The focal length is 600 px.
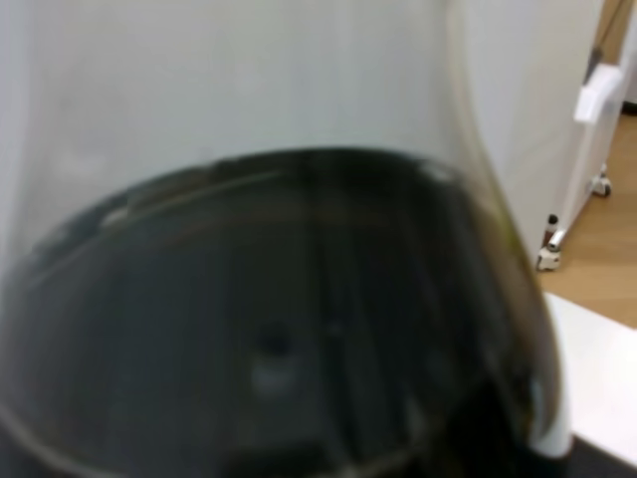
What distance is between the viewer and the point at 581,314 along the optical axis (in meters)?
0.48

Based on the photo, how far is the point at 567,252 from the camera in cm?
163.2

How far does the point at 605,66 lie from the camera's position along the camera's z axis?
4.823 feet

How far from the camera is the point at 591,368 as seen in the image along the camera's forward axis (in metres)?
0.43
